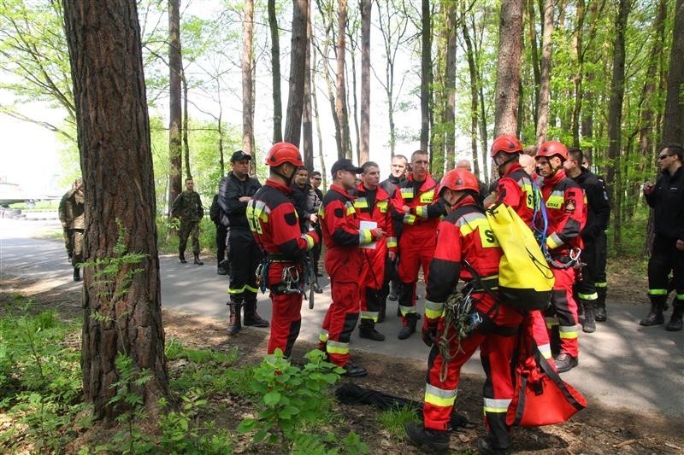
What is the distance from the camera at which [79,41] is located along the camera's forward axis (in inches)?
116

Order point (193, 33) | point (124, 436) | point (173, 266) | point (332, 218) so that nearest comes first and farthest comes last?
point (124, 436)
point (332, 218)
point (173, 266)
point (193, 33)

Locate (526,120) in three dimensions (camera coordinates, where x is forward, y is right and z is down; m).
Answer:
(22.16, 9.74, -5.65)

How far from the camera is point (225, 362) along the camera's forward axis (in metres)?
4.68

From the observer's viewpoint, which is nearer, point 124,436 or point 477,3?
point 124,436

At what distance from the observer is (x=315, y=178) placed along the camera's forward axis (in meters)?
10.1

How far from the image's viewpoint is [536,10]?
19219 mm

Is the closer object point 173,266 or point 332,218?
point 332,218

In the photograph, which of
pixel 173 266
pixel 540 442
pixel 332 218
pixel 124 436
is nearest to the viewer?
pixel 124 436

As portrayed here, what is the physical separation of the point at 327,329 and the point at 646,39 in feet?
63.8

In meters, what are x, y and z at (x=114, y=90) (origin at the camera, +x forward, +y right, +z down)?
(3.03, -1.64, -0.99)

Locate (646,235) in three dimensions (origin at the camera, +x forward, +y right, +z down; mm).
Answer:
(10227, 7434, 188)

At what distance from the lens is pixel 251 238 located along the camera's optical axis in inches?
241

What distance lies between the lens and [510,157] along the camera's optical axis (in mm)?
4543

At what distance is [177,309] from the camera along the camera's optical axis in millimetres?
7297

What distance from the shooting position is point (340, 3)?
60.7 feet

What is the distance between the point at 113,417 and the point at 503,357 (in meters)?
2.93

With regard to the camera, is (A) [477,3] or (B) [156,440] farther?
(A) [477,3]

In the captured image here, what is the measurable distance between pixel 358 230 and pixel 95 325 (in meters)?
2.59

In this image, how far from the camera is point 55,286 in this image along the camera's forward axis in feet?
29.9

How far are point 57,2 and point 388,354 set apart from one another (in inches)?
581

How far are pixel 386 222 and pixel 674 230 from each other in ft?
12.8

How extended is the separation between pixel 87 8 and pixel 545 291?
12.2 ft
